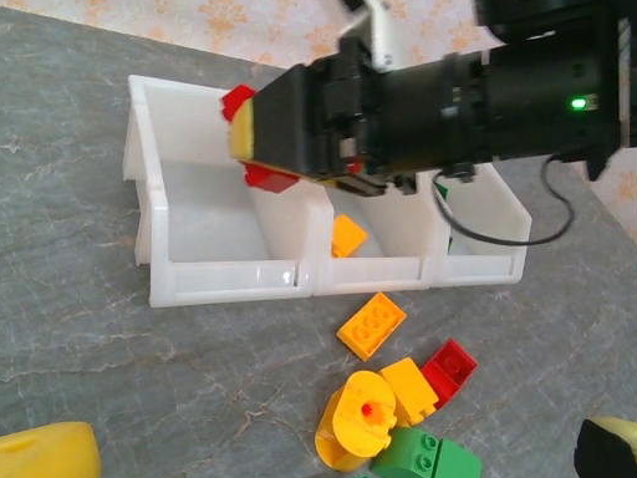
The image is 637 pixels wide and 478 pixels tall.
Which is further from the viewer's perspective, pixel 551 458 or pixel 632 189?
pixel 632 189

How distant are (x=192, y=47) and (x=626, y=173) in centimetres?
70.4

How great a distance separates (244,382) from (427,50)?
597 mm

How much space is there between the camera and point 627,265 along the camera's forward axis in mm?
673

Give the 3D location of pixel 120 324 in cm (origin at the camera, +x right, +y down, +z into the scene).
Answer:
(-13.4, 5.8, 33.0)

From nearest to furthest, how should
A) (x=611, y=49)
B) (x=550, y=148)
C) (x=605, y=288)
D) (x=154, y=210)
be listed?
(x=611, y=49)
(x=550, y=148)
(x=154, y=210)
(x=605, y=288)

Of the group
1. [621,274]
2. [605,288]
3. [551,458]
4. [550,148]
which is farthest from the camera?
[621,274]

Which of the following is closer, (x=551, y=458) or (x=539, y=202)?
(x=551, y=458)

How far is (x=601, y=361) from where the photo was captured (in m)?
0.51

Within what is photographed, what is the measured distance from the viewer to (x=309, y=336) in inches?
15.06

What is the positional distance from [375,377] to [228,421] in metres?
0.10

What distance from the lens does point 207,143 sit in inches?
17.62

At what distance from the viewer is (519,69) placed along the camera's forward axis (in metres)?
0.23

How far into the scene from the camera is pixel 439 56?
756 mm

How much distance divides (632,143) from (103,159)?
0.39m

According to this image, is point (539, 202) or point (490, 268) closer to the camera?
point (490, 268)

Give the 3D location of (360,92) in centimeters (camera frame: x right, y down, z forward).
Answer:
(2.0, -7.0, 23.8)

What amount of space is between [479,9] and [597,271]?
52.4cm

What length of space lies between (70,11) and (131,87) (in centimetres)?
25.7

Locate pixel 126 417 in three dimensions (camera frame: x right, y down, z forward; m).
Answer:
(-0.116, 0.108, 0.290)

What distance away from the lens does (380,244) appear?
0.48 meters

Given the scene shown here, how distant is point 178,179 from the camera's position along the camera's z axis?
437 millimetres

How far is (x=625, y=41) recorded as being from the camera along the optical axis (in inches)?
7.90
